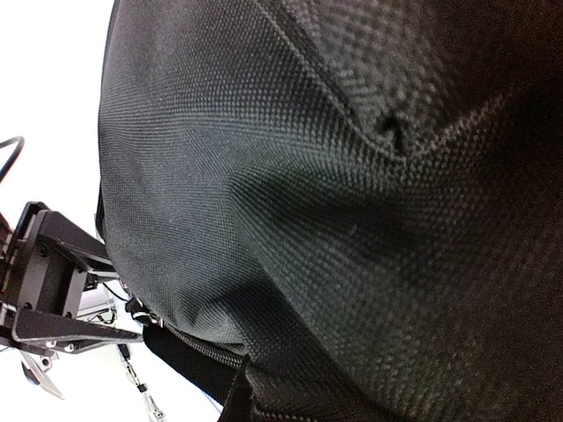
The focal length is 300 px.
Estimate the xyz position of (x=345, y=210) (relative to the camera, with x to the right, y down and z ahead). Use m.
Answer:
(0.015, 0.000, 0.066)

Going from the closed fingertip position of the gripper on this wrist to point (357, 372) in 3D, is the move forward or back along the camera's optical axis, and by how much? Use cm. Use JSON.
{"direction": "back", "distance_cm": 3.2}

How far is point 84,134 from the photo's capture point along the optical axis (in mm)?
639

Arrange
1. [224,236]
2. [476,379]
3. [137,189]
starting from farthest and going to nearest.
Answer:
[137,189] > [224,236] > [476,379]

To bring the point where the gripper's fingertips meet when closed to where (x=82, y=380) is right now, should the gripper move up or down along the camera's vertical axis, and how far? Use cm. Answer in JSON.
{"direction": "down", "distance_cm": 53.7}

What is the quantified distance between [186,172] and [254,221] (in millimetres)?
32

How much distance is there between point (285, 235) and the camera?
74mm

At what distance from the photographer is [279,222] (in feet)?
0.246

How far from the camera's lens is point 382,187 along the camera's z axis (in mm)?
60

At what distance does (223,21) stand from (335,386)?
0.328 feet

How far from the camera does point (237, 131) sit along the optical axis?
0.077 metres

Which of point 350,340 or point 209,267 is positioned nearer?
point 350,340

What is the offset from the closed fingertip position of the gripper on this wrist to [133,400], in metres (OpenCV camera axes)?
(-0.505, 0.618, 0.757)

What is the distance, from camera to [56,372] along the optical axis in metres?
0.753

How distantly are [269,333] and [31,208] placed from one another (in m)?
0.193

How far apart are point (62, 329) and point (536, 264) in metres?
0.206

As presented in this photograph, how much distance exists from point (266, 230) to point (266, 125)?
26 millimetres

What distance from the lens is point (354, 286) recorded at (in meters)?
0.062

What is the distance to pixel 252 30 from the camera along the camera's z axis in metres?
0.066

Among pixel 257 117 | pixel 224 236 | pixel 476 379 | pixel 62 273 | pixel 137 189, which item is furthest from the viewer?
pixel 62 273

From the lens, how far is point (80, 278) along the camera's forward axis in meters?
0.197

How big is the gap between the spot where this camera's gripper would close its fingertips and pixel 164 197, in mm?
72

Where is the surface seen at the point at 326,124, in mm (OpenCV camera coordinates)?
(11, -18, 61)

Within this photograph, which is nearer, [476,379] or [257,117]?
[476,379]

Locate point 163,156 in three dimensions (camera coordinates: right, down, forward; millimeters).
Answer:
(-39, -20, 101)

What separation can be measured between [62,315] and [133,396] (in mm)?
964
